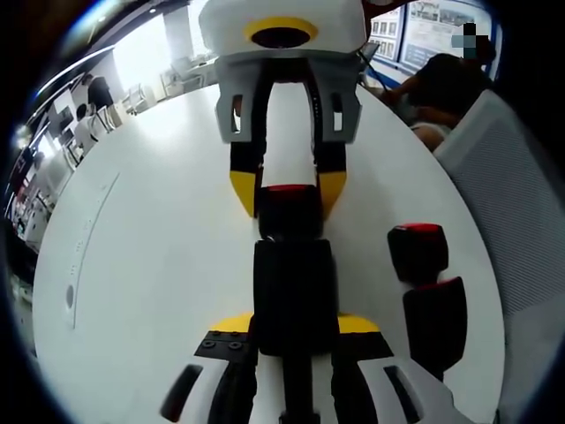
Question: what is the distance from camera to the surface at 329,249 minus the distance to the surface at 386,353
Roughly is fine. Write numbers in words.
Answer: six centimetres

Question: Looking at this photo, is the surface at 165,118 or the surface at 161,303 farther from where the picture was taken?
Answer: the surface at 165,118

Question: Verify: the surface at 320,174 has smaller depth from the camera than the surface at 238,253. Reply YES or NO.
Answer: YES

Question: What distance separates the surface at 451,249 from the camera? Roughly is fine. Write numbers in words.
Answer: fourteen centimetres

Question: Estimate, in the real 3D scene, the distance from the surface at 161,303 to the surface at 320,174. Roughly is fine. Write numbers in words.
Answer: seventeen centimetres

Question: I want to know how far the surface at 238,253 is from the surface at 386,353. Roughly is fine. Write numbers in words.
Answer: thirteen centimetres

